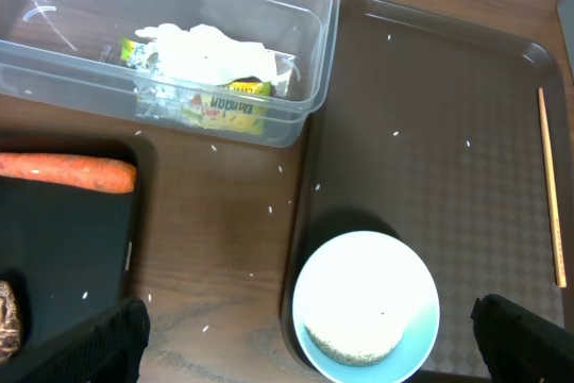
how far forward must the claw go to be level with the bowl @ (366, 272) Around 17.3 cm
What is the remaining forward travel for the fingers to reach the carrot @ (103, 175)? Around 18.7 cm
Check: the bowl lies to the left of the end effector? Reply YES or NO. NO
The gripper must shift which way to line up with the carrot, left or right? Left
